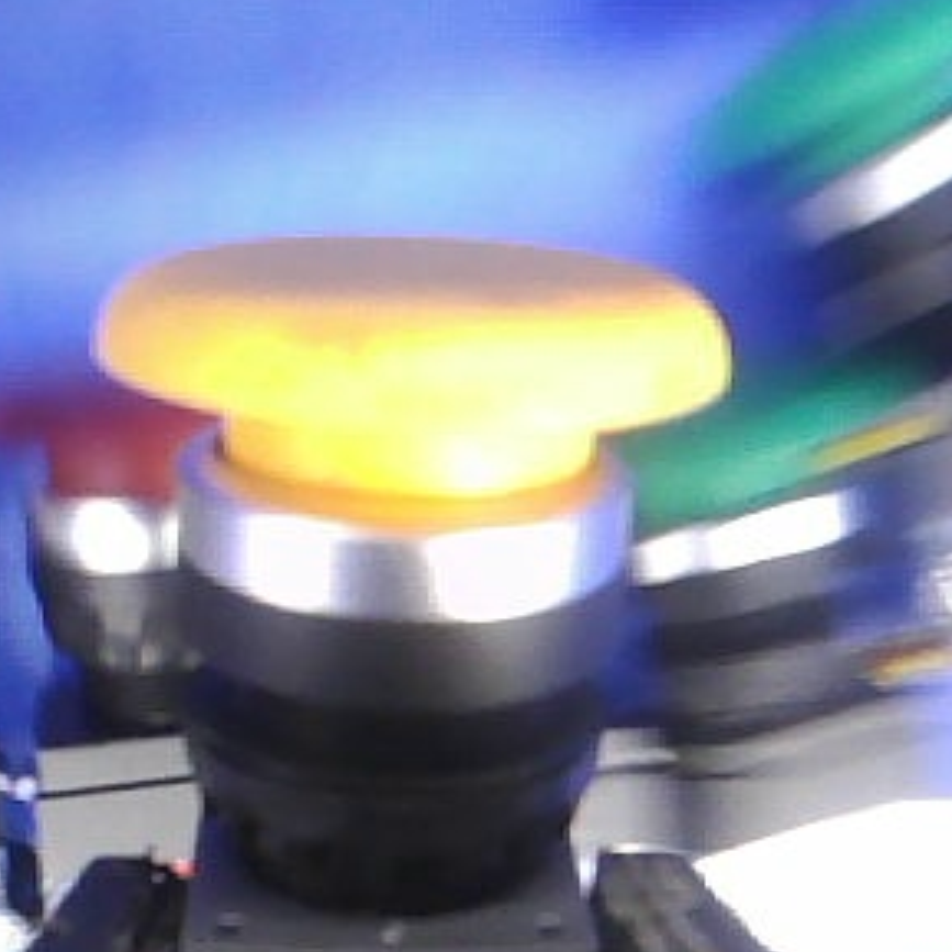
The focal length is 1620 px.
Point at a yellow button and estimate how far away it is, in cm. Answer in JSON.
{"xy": [370, 367], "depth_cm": 9.2}
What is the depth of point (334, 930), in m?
0.10
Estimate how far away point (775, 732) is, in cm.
18.8
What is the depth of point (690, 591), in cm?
18.5
